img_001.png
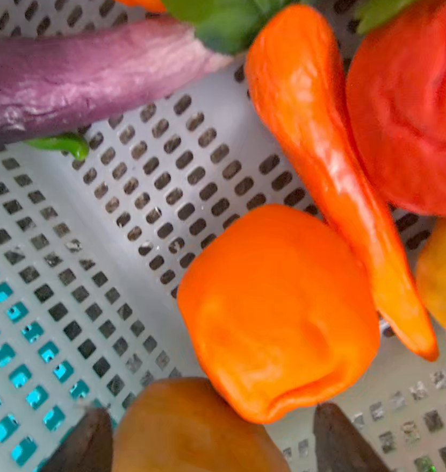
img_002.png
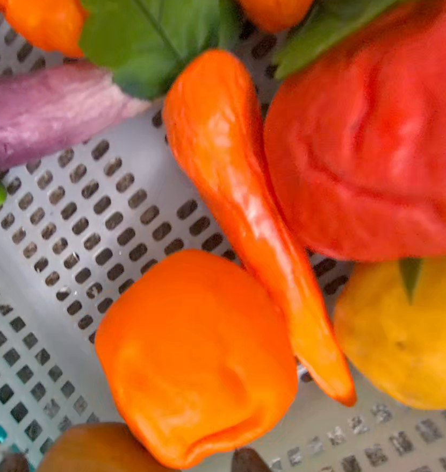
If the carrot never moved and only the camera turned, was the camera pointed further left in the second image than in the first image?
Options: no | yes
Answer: no
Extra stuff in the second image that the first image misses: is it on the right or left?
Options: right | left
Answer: right
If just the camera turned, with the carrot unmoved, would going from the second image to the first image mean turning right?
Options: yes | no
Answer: no
